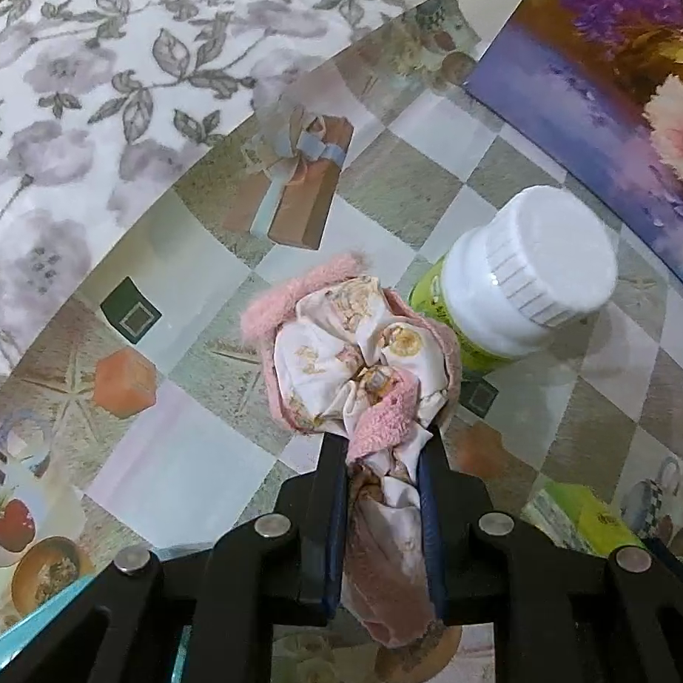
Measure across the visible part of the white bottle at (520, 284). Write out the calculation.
Real size ≈ 4.8 cm
Endpoints: (479, 228), (556, 331)
Apparent size = sqrt((556 - 479)^2 + (331 - 228)^2) = 129 px
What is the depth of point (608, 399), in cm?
26.0
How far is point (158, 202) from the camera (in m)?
0.187
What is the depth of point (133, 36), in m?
0.244
